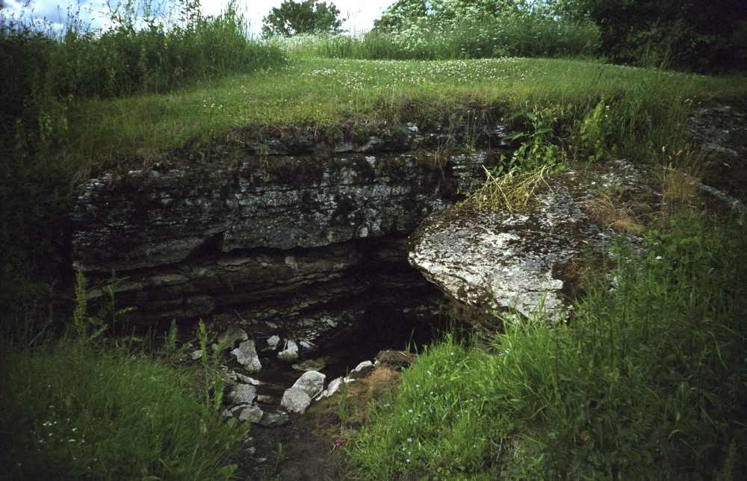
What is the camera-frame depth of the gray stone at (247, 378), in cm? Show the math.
Edges: (226, 373), (262, 384)
Physical size across the view ≈ 36.9 cm
Size in the image = sqrt((262 - 226)^2 + (384 - 373)^2) = 38 px
Focal length ≈ 450 px
Depth = focal length * physical size / size in the image = 450 * 36.9 / 38 = 437.0 cm
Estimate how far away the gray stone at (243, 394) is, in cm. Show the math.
Edges: (226, 395), (256, 395)
Physical size across the view ≈ 27.0 cm
Size in the image = 256 - 226 = 30 px
Depth = focal length * physical size / size in the image = 450 * 27.0 / 30 = 405.0 cm
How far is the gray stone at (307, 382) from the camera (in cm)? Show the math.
Edges: (300, 376), (323, 389)
Physical size across the view ≈ 25.5 cm
Size in the image = sqrt((323 - 300)^2 + (389 - 376)^2) = 26 px
Depth = focal length * physical size / size in the image = 450 * 25.5 / 26 = 441.3 cm
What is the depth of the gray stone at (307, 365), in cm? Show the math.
Edges: (292, 367), (326, 363)
Physical size across the view ≈ 37.2 cm
Size in the image = sqrt((326 - 292)^2 + (367 - 363)^2) = 34 px
Depth = focal length * physical size / size in the image = 450 * 37.2 / 34 = 492.4 cm
